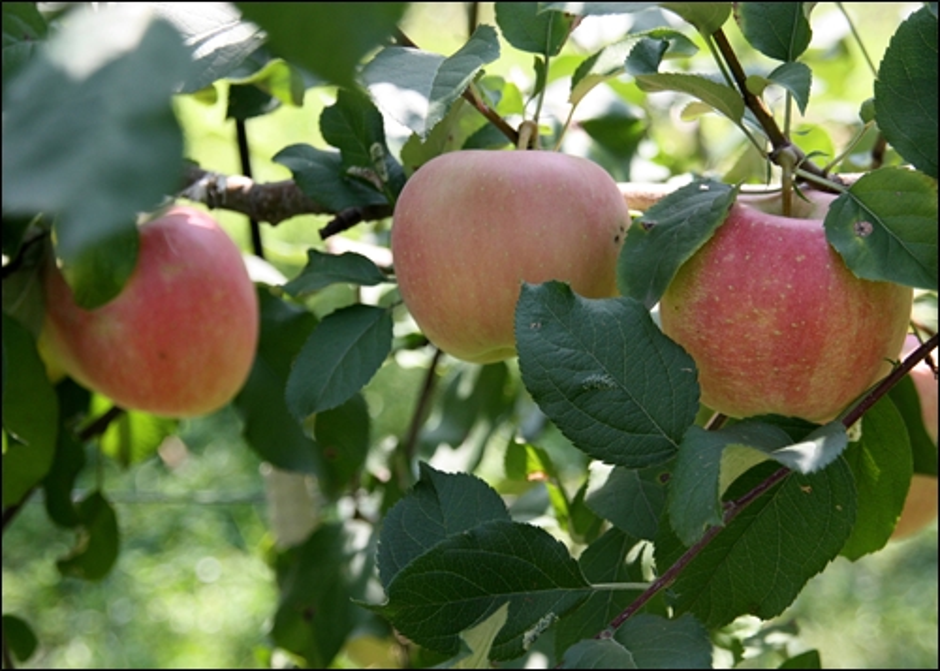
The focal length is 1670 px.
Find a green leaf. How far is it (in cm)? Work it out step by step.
Position in the image: (485, 587)
Edge pixels: (375, 608), (579, 570)
Apparent size = sqrt((579 - 375)^2 + (608 - 570)^2) = 208 px
True size: about 6.2 cm
Distance from the camera = focal length * true size / apparent size = 1670 * 6.2 / 208 = 49.8 cm
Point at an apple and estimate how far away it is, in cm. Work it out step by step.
Position in the image: (783, 316)
Edge pixels: (679, 269), (890, 365)
Apparent size = sqrt((890 - 679)^2 + (365 - 269)^2) = 232 px
True size: about 7.6 cm
Distance from the camera = focal length * true size / apparent size = 1670 * 7.6 / 232 = 54.7 cm
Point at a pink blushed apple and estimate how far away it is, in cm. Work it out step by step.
Position in the image: (501, 241)
Edge pixels: (399, 288), (615, 187)
Apparent size = sqrt((615 - 399)^2 + (288 - 187)^2) = 238 px
True size: about 8.4 cm
Distance from the camera = focal length * true size / apparent size = 1670 * 8.4 / 238 = 58.9 cm
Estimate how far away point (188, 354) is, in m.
0.775
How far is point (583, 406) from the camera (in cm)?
51.6
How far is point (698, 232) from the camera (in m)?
0.537
